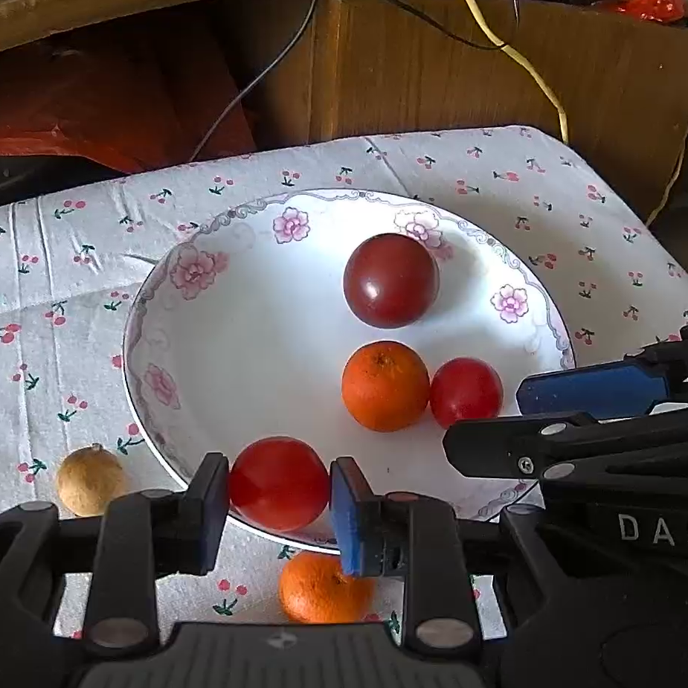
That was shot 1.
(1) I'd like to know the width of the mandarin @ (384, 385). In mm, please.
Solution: Somewhere near 34 millimetres.
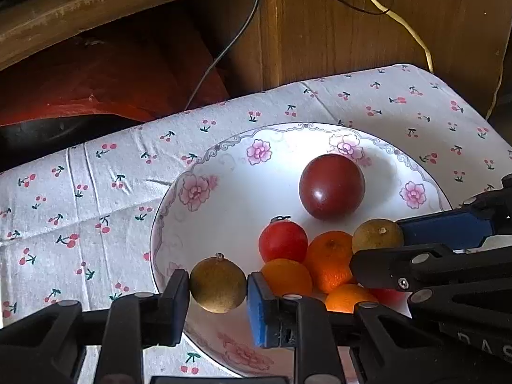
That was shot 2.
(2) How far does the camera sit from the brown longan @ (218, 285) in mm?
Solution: 151 millimetres from the camera.
